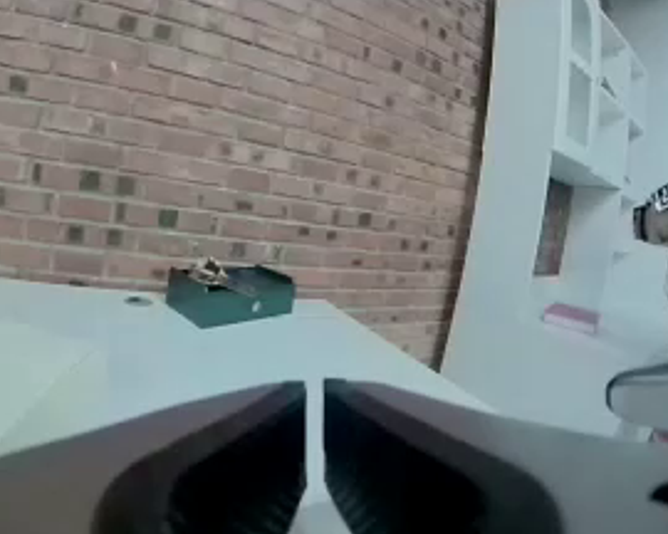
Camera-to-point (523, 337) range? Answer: about 1062 mm
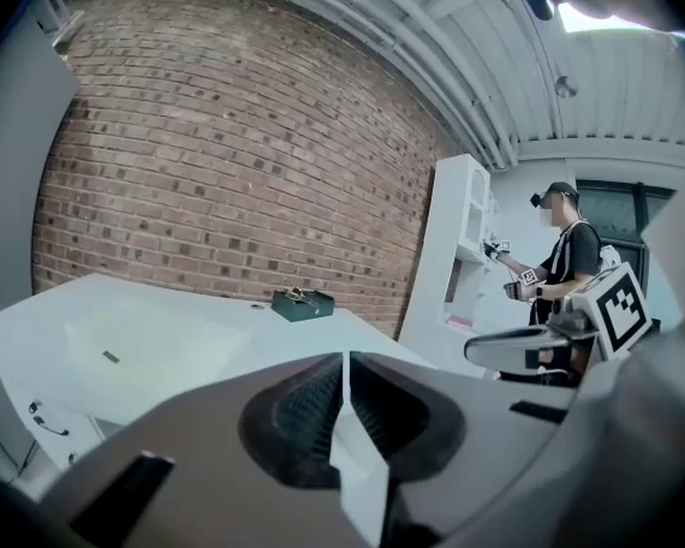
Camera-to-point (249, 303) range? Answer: about 716 mm
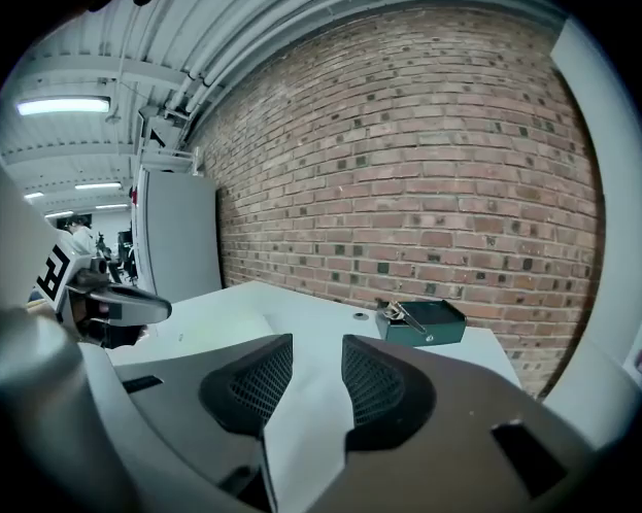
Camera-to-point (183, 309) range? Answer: about 531 mm
